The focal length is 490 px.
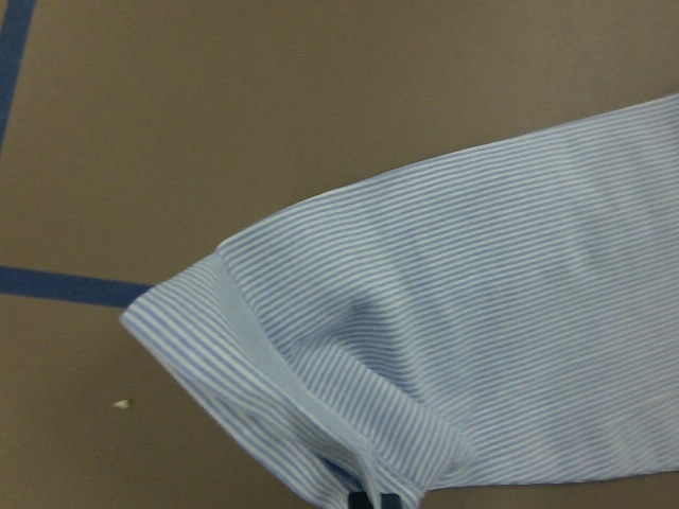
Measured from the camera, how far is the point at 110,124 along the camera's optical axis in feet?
0.671

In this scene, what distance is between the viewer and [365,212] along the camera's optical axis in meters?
0.219

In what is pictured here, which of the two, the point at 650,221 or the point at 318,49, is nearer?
the point at 318,49

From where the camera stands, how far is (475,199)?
9.00 inches

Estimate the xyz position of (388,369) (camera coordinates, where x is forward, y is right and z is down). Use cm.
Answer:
(21.1, 2.1, 4.8)

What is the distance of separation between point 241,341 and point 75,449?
84 millimetres

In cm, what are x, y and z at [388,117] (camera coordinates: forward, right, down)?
(22.7, 2.2, -6.5)

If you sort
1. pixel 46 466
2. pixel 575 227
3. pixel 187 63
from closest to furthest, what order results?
pixel 46 466 → pixel 187 63 → pixel 575 227

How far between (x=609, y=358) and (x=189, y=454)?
7.60 inches

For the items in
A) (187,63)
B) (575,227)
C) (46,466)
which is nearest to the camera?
(46,466)

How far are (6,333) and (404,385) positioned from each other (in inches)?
6.27

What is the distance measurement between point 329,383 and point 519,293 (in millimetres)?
97

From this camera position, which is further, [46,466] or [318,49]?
[318,49]

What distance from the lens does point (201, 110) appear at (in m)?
0.212

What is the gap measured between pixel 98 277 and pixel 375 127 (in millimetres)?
134

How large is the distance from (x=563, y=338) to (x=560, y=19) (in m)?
0.160

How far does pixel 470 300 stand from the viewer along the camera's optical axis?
0.723 feet

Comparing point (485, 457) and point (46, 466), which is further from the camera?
point (485, 457)

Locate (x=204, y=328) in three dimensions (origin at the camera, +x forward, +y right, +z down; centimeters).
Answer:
(16.3, -4.5, 2.3)

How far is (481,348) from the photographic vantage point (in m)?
0.220

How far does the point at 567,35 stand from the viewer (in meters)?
0.249

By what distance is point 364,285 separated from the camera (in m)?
0.208

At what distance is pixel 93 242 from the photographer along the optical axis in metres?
0.198
